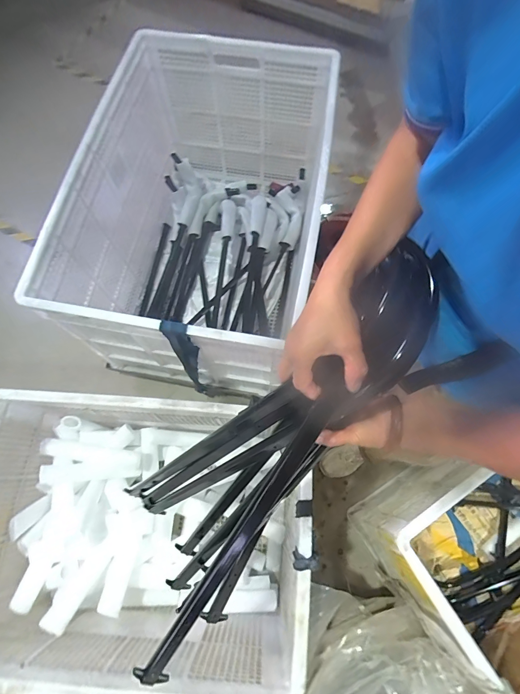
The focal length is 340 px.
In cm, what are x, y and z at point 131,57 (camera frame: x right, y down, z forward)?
(-46.1, -103.4, 123.2)

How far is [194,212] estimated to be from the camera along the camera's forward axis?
58.31 inches

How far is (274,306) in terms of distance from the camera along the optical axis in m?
1.408

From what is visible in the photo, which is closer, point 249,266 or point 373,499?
point 373,499

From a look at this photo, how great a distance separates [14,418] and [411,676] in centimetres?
111.8

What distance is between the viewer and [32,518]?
977 millimetres

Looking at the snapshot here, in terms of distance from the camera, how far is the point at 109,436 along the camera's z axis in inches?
43.64

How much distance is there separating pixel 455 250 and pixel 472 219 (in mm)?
52

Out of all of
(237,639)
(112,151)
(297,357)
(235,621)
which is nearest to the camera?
(297,357)

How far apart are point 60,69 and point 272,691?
301.2cm

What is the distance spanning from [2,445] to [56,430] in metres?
0.188

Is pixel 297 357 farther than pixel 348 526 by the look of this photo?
No

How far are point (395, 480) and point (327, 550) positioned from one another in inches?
13.56

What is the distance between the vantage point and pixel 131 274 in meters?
1.359

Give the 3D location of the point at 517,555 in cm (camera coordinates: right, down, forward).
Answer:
(84.5, 68.3, 109.2)

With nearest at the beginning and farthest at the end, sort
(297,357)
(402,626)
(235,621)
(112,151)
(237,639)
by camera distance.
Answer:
1. (297,357)
2. (402,626)
3. (237,639)
4. (235,621)
5. (112,151)

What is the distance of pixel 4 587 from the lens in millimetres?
913

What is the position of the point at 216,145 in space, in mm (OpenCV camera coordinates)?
(-197, -918, 1561)

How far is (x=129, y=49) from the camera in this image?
3.988 ft

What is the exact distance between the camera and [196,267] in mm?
1518

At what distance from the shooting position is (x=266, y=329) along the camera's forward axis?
1369 millimetres

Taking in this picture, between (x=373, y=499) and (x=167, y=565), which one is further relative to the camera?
(x=373, y=499)

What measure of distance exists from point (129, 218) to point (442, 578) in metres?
1.673
